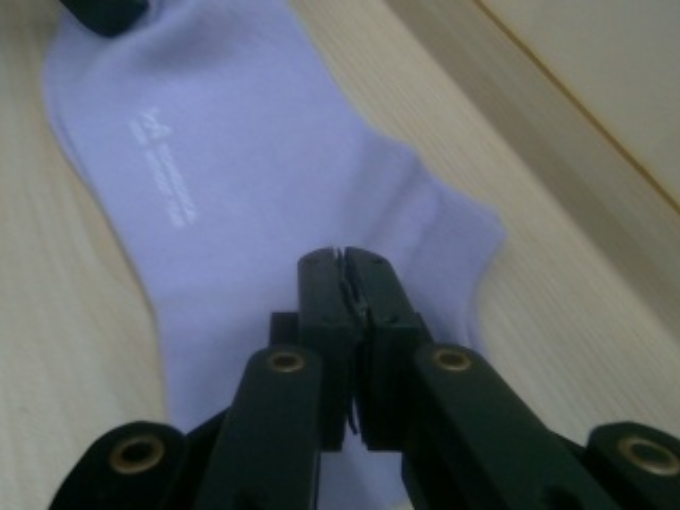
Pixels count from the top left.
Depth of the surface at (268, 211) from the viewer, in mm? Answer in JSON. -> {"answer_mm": 117}
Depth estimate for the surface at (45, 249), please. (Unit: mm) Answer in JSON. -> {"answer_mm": 123}
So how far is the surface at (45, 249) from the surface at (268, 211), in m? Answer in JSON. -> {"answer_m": 0.066}
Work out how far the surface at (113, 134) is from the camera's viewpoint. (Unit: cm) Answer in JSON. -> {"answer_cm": 13.4}
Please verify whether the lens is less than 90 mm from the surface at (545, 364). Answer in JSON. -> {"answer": false}
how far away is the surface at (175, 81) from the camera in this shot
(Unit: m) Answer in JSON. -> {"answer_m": 0.141}
